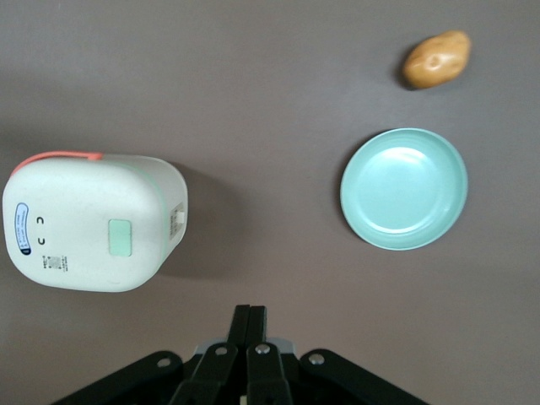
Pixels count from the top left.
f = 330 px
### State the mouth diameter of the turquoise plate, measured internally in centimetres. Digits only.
18.6

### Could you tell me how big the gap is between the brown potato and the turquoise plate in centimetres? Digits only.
5.9

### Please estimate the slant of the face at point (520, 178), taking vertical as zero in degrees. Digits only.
90

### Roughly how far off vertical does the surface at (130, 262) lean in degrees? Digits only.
79

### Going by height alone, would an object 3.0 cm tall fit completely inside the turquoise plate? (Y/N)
N

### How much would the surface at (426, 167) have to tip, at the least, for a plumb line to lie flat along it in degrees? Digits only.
88

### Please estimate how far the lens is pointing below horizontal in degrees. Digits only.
78

